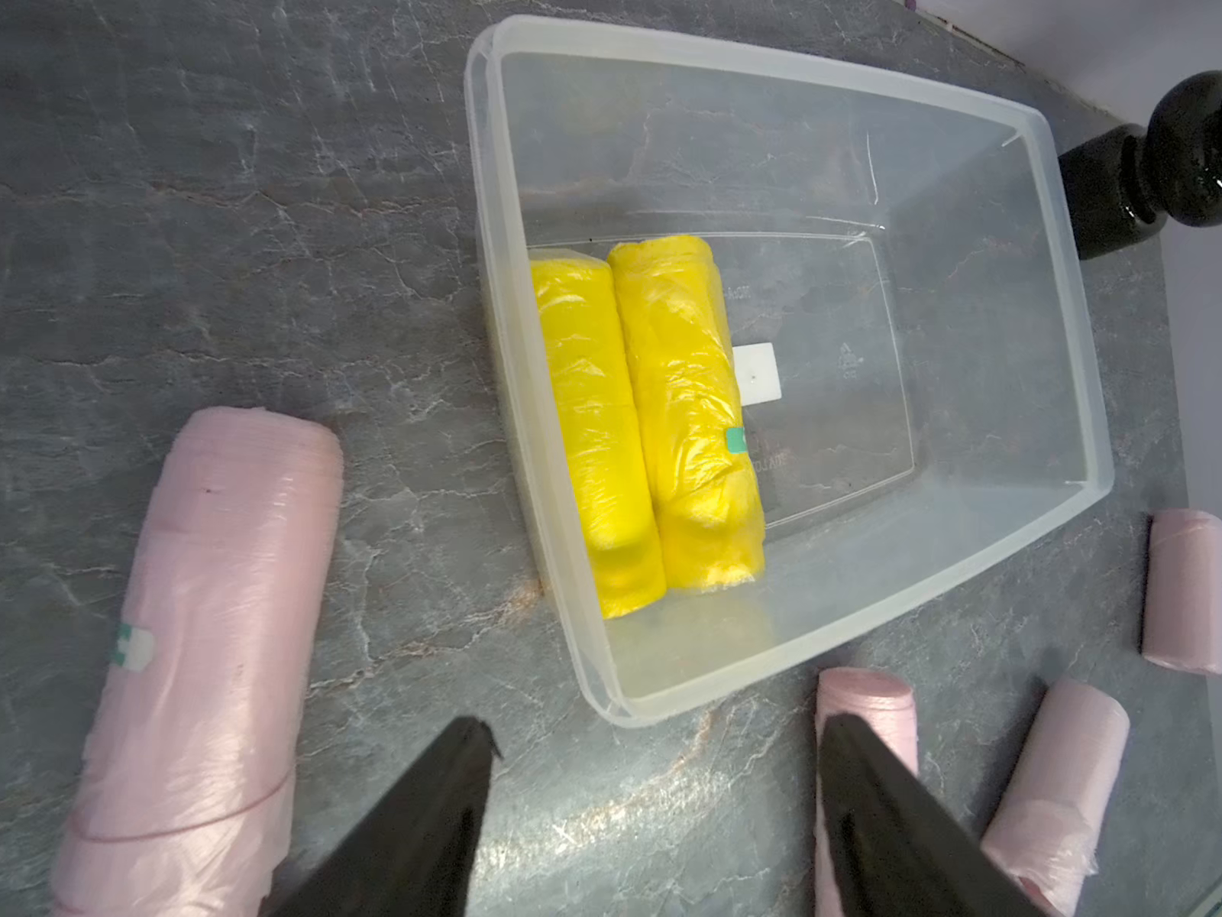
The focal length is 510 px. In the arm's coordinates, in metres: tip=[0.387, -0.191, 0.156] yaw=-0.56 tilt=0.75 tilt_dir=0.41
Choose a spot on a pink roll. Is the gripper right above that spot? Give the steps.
Pink roll: at (175, 845)
Going straight down, the gripper lands at: (492, 618)
Error right in the picture ≈ -0.088 m
Error up in the picture ≈ -0.040 m
Picture right, in the arm's axes = (cos(yaw), sin(yaw)) = (cos(-0.56), sin(-0.56)) = (0.847, -0.531)
Picture up, in the arm's axes = (-sin(yaw), cos(yaw)) = (0.531, 0.847)
Move = error right × picture right + error up × picture up = -0.088 × (0.847, -0.531) + (-0.040) × (0.531, 0.847) = (-0.096, 0.013) m
Goal = tip + move = (0.387, -0.191) + (-0.096, 0.013) = (0.291, -0.178) m
Distance to move = √((-0.096)² + 0.013²) = 0.097 m
Lined up (within 0.02 m)? 0.097 ≥ 0.02, so no
